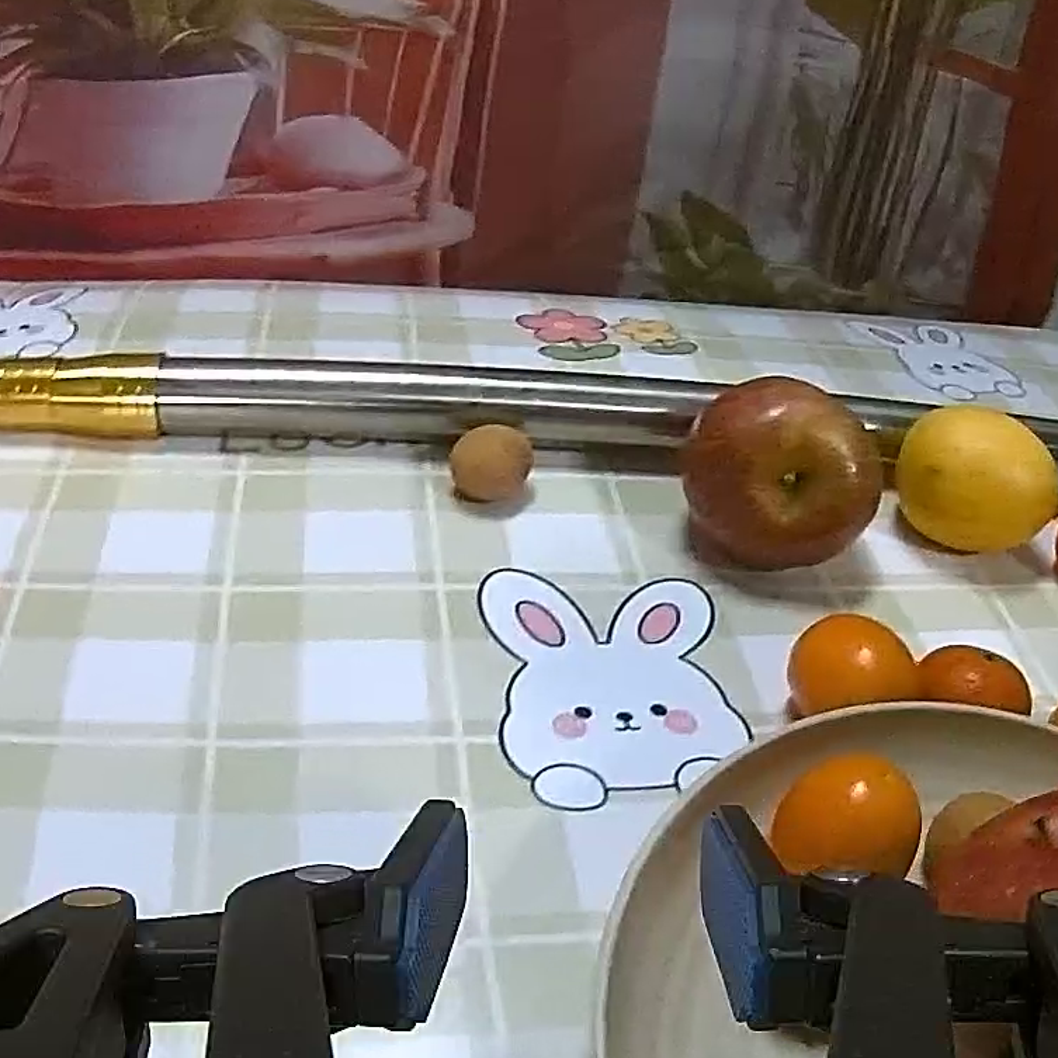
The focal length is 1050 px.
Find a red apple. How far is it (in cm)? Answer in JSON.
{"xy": [781, 474], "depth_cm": 30.3}
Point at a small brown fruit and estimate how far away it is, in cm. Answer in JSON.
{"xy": [493, 461], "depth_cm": 32.6}
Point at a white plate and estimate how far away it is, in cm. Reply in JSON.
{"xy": [672, 1044], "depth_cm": 19.4}
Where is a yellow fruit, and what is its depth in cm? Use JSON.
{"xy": [977, 481], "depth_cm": 33.0}
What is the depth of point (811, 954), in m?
0.098
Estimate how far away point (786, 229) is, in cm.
68.3
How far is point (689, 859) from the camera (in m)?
0.218
